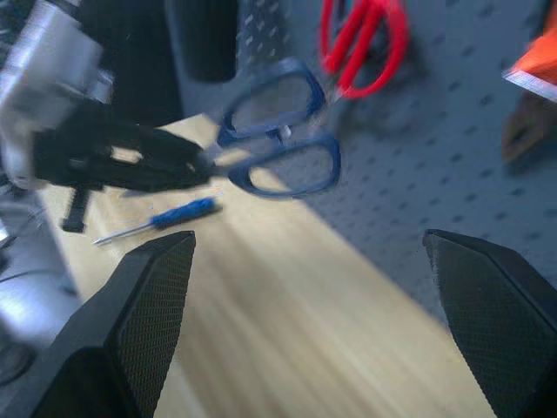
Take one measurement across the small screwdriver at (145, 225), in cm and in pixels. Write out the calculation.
Actual size ≈ 15.8 cm
Edge pixels: (93, 243), (216, 202)
Size in the image = √((216 - 93)² + (243 - 202)²) = 130 px
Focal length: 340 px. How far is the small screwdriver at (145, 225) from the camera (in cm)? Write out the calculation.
Distance = focal length × actual size / size in the image = 340 × 15.8 / 130 = 41.3 cm
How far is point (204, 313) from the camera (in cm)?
35.2
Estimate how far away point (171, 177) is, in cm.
23.4
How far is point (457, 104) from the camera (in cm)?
23.5
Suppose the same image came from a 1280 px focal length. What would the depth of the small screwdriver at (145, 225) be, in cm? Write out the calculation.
Distance = focal length × actual size / size in the image = 1280 × 15.8 / 130 = 155.6 cm
